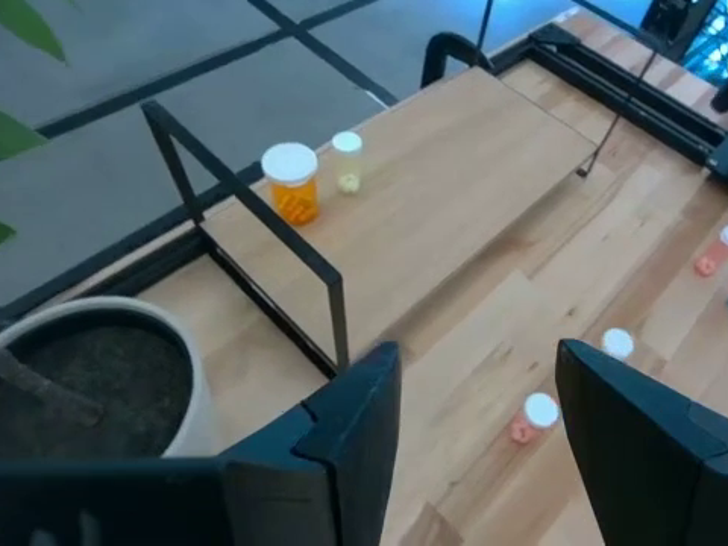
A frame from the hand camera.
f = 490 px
Is the plant pot at <106, 346> closer to the image's right edge than to its left edge?
Answer: no
Taking the orange bottle at <288, 161> as zero, is the gripper's sideways error toward the camera's left or right?
Answer: right
If the plant pot at <106, 346> were pushed to the right in the image, would it end up nearer the photo's centre?
Answer: yes
